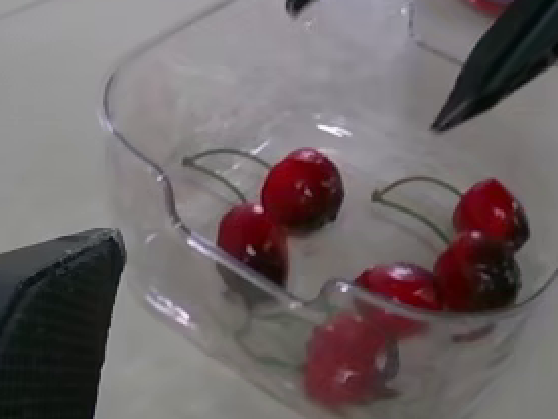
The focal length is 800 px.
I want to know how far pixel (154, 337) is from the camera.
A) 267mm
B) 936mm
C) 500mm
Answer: A) 267mm
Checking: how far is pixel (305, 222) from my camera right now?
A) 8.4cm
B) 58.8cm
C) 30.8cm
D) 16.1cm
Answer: C) 30.8cm
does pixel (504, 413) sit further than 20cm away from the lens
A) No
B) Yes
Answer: B) Yes
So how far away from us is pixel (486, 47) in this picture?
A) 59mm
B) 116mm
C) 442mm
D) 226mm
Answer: D) 226mm
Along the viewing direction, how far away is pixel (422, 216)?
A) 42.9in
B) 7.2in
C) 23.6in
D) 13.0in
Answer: D) 13.0in
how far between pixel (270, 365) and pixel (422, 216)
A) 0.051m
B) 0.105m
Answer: B) 0.105m
